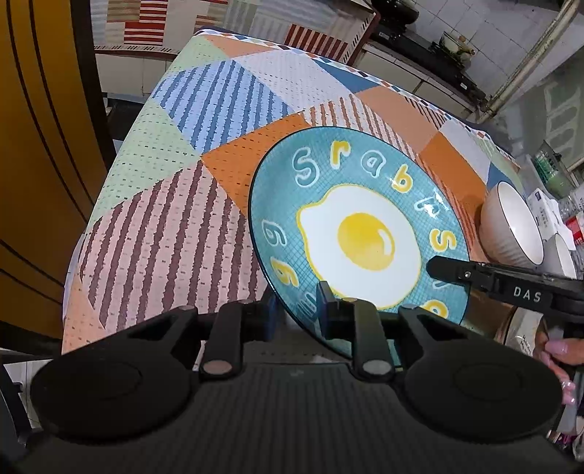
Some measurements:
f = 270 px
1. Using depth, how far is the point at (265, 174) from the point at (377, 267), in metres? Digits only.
0.113
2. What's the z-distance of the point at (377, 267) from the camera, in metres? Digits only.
0.208
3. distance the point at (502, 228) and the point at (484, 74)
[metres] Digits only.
1.600
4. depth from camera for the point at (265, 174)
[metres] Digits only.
0.187
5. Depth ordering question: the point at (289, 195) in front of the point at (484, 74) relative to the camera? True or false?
true
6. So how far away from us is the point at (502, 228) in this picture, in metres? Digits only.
0.237
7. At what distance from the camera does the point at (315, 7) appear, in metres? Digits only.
0.803
